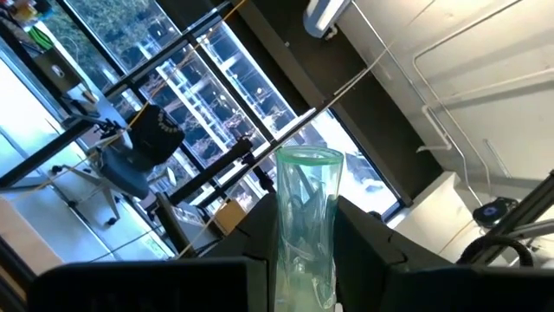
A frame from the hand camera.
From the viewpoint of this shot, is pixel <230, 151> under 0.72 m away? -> No
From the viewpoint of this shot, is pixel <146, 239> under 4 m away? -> Yes
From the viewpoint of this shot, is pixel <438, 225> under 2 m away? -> No
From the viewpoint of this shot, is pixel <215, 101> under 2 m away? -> No
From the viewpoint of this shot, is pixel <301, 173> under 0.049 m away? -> No
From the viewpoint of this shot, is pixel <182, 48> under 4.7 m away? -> Yes
